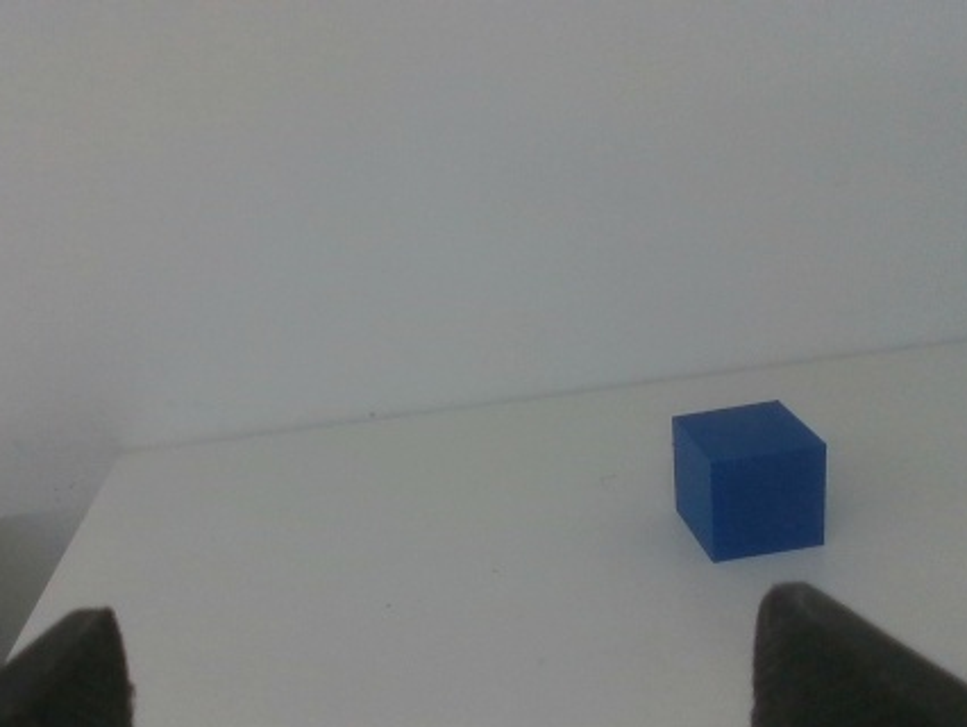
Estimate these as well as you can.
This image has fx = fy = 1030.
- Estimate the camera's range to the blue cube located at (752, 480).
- 42.4 cm
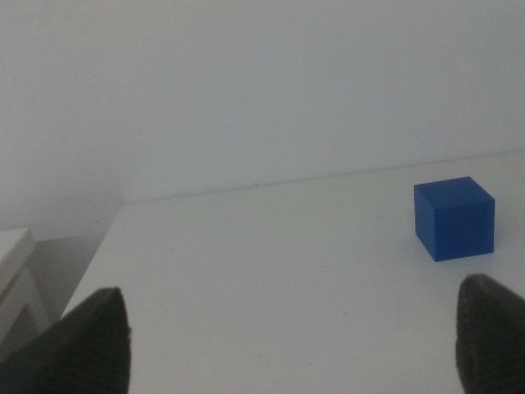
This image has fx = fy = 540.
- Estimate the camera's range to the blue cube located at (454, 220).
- 42.5 cm
